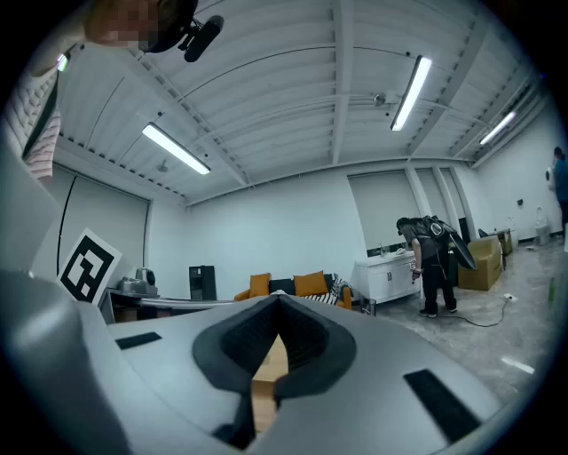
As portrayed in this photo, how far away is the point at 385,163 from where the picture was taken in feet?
7.780

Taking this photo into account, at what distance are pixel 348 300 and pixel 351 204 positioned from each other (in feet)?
5.643

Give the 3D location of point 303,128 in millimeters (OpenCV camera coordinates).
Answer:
(365, -1593, 1778)

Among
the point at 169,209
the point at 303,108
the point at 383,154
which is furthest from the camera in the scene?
the point at 169,209

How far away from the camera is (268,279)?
7.755ft

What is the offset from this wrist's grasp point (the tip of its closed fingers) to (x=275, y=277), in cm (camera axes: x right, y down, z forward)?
(-8.4, 82.1, 233.3)

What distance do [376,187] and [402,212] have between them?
0.757 m

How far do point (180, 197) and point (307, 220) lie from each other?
10.664 ft

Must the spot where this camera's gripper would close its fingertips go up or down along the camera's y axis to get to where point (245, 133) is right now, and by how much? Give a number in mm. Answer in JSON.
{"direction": "up", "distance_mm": 1528}

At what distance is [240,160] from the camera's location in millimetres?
2290

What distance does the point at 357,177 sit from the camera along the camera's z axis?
2552 mm

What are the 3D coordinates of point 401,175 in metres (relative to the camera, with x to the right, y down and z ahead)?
(2.780, -1.273, 2.340)

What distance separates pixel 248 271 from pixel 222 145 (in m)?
2.327

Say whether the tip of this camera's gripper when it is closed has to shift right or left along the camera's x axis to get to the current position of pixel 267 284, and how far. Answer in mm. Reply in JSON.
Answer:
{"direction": "left", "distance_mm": 219}

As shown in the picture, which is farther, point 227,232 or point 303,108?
point 227,232

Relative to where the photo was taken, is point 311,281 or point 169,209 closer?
point 311,281

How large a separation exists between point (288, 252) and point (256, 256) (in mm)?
657

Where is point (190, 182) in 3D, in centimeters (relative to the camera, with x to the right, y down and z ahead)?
(-202.7, -109.0, 260.7)

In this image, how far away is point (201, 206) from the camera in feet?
10.435

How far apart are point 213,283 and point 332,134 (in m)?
3.678

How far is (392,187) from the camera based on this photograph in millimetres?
2350

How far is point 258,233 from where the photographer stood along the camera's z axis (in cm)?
267.8

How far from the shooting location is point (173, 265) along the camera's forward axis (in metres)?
2.601

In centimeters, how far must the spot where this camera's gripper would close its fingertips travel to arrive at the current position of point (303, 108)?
220.7

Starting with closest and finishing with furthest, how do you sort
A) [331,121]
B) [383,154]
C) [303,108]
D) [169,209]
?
1. [303,108]
2. [331,121]
3. [383,154]
4. [169,209]

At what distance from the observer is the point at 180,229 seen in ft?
9.791

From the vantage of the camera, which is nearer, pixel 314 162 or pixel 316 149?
pixel 316 149
